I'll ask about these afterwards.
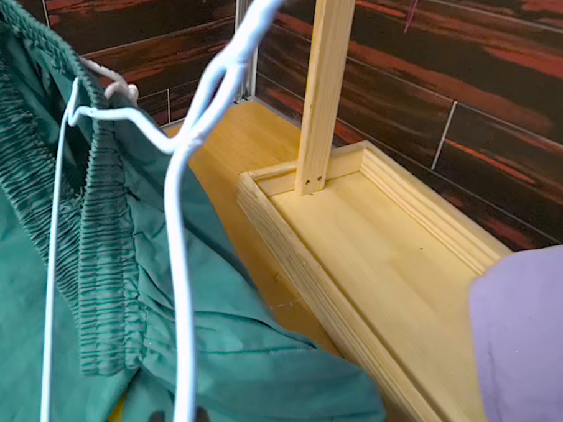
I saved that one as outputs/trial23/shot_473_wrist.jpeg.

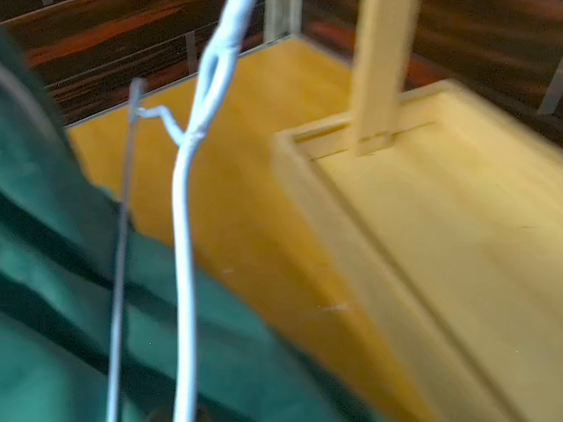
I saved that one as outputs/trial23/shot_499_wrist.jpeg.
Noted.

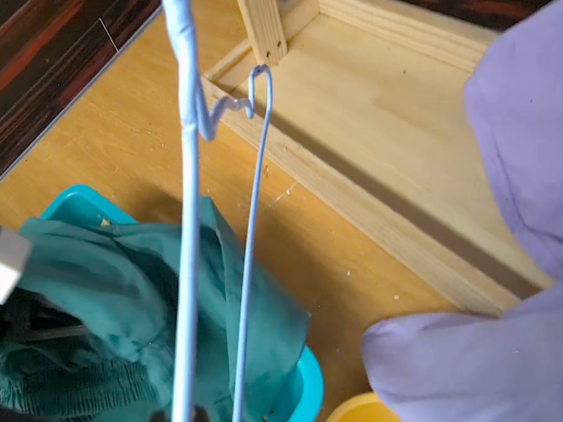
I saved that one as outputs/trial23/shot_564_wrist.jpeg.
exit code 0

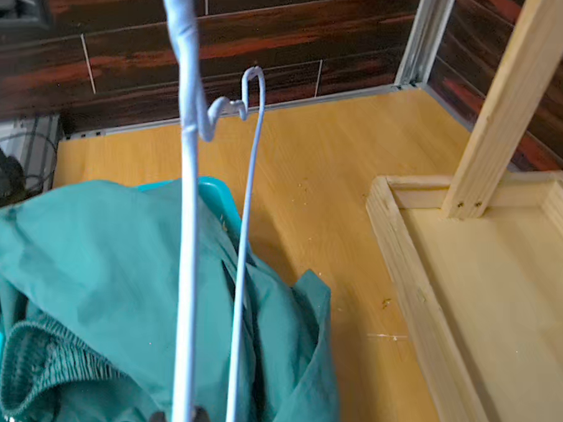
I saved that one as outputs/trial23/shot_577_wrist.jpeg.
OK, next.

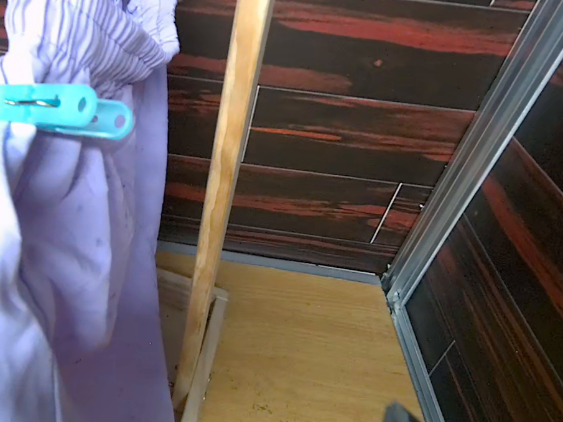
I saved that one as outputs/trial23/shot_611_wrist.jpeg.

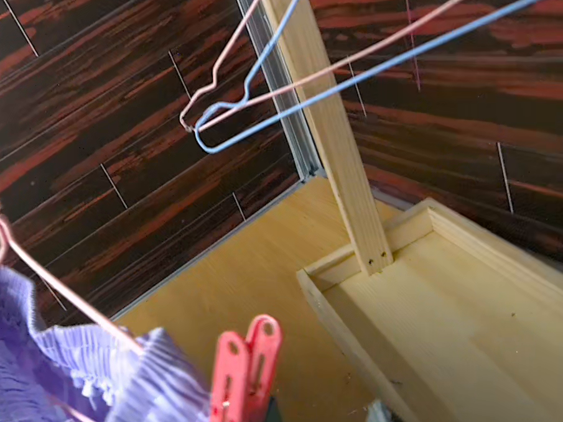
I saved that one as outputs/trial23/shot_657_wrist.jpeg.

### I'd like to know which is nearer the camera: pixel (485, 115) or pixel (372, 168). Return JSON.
{"estimate": "pixel (485, 115)"}

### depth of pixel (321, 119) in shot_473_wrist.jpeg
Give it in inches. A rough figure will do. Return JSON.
{"estimate_in": 25}

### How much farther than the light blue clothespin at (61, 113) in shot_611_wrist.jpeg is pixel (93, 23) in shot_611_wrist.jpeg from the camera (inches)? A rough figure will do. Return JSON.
{"estimate_in": 1}

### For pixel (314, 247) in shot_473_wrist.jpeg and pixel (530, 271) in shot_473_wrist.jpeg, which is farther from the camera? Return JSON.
{"estimate": "pixel (314, 247) in shot_473_wrist.jpeg"}

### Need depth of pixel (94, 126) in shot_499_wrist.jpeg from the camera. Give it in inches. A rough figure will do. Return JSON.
{"estimate_in": 24}

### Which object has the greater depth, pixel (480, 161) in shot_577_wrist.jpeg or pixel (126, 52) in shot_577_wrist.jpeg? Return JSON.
{"estimate": "pixel (126, 52) in shot_577_wrist.jpeg"}

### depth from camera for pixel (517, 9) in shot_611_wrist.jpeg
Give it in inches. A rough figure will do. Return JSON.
{"estimate_in": 20}

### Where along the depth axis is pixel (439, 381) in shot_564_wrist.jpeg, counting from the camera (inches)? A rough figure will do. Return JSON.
{"estimate_in": 11}

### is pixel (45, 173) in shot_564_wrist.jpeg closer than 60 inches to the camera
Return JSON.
{"estimate": true}

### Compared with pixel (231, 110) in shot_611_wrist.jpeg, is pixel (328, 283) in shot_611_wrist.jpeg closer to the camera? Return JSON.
{"estimate": false}

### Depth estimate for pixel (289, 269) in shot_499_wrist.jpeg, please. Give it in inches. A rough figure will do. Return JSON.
{"estimate_in": 18}

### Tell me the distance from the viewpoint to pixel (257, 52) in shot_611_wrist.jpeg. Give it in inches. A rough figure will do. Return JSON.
{"estimate_in": 9}

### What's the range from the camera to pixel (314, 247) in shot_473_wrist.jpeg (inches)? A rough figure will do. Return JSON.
{"estimate_in": 25}

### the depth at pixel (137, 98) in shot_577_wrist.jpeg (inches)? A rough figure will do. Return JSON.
{"estimate_in": 31}

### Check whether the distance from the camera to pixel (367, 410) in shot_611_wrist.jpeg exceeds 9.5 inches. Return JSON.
{"estimate": true}

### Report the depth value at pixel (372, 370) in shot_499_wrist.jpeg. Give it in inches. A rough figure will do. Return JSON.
{"estimate_in": 15}

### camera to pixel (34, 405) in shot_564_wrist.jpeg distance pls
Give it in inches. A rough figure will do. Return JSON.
{"estimate_in": 12}

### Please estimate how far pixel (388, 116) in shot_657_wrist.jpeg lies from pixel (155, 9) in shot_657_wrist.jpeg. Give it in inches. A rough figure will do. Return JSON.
{"estimate_in": 18}

